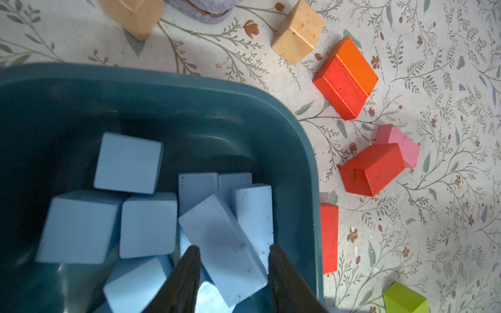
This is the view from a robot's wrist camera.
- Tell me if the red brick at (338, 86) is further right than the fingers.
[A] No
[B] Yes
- B
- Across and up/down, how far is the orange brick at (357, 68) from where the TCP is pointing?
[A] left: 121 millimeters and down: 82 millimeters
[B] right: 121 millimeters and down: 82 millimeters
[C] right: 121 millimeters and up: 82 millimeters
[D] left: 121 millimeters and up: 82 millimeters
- C
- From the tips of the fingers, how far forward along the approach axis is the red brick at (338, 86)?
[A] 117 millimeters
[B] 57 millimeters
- A
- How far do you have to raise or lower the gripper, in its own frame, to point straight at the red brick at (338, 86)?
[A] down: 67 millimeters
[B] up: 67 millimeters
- B
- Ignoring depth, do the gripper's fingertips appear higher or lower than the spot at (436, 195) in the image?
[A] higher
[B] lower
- B
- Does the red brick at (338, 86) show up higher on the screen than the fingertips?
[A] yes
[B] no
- A
